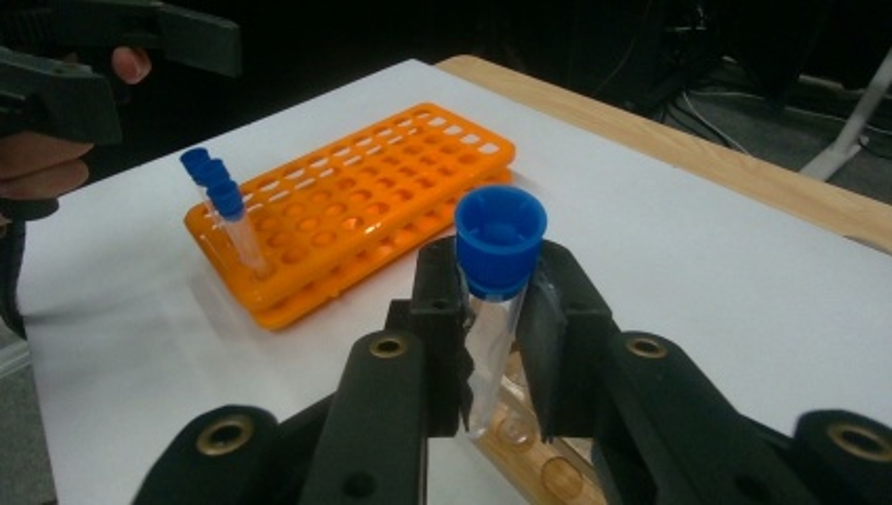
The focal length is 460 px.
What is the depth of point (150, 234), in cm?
40.7
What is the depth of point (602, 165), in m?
0.43
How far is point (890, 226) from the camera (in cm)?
37.5
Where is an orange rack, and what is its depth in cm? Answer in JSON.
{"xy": [354, 203], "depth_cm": 33.9}
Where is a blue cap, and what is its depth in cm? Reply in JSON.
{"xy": [499, 213], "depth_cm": 7.3}
